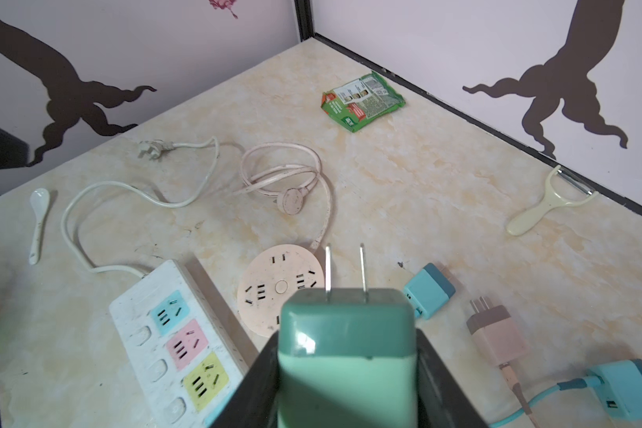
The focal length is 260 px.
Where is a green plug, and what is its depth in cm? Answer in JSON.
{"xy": [346, 336], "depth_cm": 7.5}
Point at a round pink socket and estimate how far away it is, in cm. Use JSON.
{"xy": [280, 286], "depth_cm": 30.8}
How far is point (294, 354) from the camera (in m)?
0.075
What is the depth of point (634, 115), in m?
0.365
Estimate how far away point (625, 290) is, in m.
0.317
